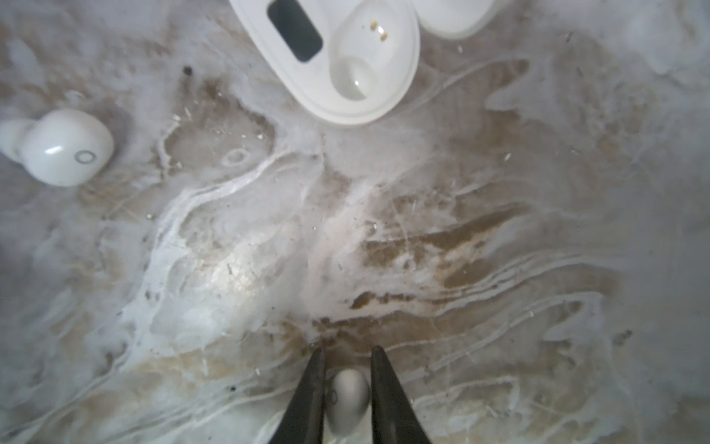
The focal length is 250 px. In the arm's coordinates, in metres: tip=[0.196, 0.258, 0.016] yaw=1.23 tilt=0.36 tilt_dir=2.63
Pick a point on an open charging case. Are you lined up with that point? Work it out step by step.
Open charging case: pixel (337, 57)
Going straight down, the gripper lands at: (345, 354)
Gap right in the image: about -0.003 m
Gap up in the image: about 0.093 m
Image right, in the arm's axes = (cos(yaw), sin(yaw)) = (cos(1.23), sin(1.23)) = (0.334, 0.942)
Image up, in the arm's axes = (-sin(yaw), cos(yaw)) = (-0.942, 0.334)
Move = gap right * image right + gap up * image up = -0.003 * (0.334, 0.942) + 0.093 * (-0.942, 0.334) = (-0.089, 0.028) m
Target = tip + move = (0.196, 0.258) + (-0.089, 0.028) = (0.107, 0.286) m
Distance to move = sqrt((-0.089)^2 + 0.028^2) = 0.093 m
Lined up (within 0.02 m)? 0.093 >= 0.02, so no
